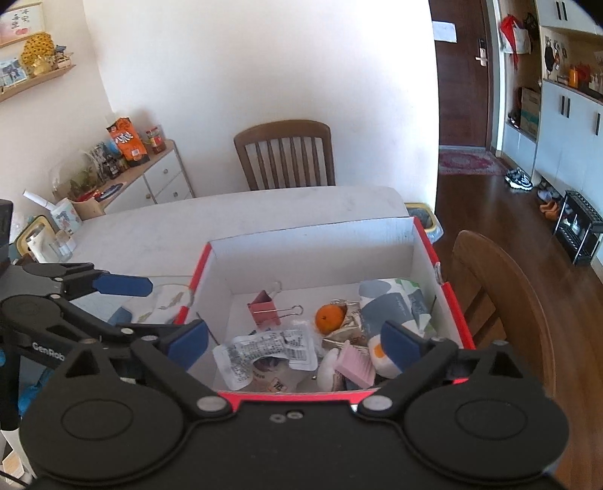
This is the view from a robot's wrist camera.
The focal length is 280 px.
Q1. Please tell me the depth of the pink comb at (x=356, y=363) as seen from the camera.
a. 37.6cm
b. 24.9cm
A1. b

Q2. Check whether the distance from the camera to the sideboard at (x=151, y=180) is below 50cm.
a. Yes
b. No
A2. b

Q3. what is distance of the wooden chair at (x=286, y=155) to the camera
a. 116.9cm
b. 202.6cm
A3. a

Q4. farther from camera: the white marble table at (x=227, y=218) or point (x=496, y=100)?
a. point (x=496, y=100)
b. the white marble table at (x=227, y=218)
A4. a

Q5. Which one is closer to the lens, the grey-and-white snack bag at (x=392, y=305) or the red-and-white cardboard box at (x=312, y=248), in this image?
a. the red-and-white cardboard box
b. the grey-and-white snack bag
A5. b

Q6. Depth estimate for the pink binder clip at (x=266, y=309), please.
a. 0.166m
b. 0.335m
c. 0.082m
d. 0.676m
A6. b

